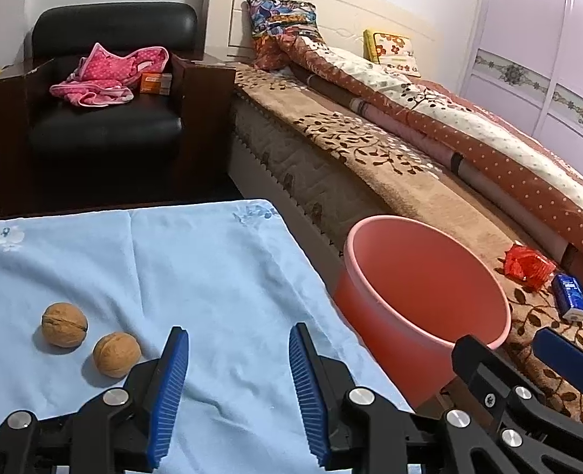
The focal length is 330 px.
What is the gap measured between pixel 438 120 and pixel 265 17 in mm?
1117

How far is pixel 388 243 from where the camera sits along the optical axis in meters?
0.443

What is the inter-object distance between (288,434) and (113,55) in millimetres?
1434

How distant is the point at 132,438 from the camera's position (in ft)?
0.194

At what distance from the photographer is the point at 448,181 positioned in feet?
2.158

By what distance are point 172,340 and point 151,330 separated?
6.57 inches

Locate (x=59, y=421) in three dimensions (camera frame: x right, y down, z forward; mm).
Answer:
(-57, 47, 59)

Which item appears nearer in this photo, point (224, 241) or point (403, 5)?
point (224, 241)

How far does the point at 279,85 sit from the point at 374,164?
0.627 meters

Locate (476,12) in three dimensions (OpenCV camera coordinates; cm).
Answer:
(174.2, -196.2, 210.9)

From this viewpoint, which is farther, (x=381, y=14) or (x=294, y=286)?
(x=381, y=14)

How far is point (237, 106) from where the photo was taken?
3.744 feet

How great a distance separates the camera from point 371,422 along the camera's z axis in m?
0.067

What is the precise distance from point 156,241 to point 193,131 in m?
0.889

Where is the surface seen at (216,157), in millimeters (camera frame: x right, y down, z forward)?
(-278, -301, 1213)

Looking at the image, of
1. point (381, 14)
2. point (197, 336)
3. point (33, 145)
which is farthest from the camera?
point (381, 14)

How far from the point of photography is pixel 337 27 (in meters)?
1.668

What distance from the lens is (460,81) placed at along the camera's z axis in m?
2.498

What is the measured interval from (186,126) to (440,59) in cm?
224.2

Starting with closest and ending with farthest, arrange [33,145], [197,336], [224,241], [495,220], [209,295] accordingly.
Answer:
[197,336]
[209,295]
[224,241]
[495,220]
[33,145]

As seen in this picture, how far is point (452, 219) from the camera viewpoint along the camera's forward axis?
0.531m

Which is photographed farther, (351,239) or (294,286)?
(351,239)

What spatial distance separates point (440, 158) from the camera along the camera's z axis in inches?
29.53
